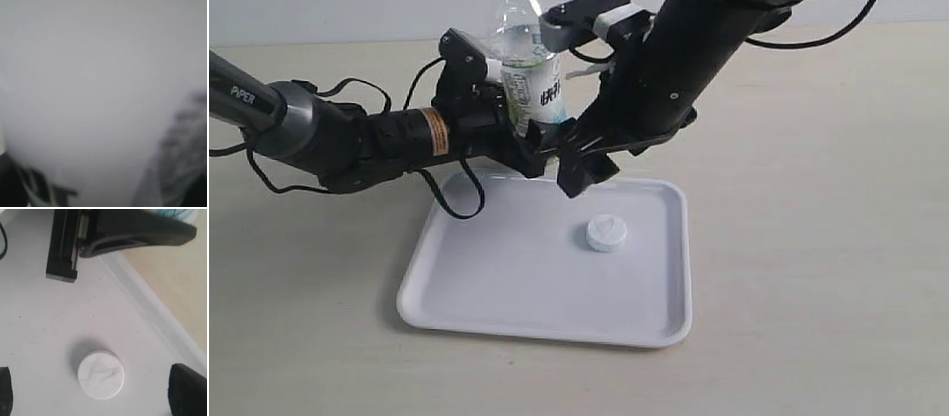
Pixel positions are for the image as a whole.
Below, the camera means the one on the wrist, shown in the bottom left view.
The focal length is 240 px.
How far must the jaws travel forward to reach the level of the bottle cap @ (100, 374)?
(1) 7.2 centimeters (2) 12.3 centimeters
(1) 7.2 centimeters

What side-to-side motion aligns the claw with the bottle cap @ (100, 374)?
1.0 centimeters right.

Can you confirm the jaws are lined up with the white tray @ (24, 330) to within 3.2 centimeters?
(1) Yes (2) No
(2) No

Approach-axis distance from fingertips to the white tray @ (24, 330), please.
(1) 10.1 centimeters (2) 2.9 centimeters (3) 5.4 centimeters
(1) 10.1 centimeters

